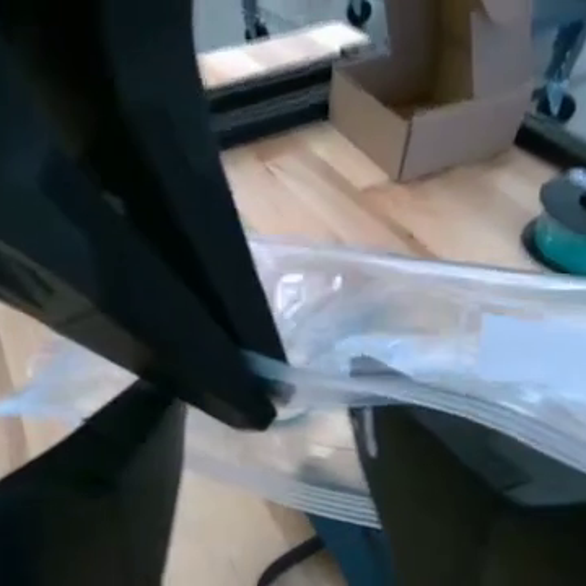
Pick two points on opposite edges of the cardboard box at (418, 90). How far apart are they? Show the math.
True span: about 14.5 cm
Opposite edges: (331, 90), (531, 90)
Span in pixels = 531 - 331 = 200 px
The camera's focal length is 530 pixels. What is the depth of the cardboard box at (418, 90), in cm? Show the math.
Distance = focal length * true span / span in pixels = 530 * 14.5 / 200 = 38.4 cm
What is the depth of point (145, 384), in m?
0.087
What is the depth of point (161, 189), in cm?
7.6
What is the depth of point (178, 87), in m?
0.077
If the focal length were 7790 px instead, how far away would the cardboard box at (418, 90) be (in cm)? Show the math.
Distance = focal length * true span / span in pixels = 7790 * 14.5 / 200 = 564.8 cm
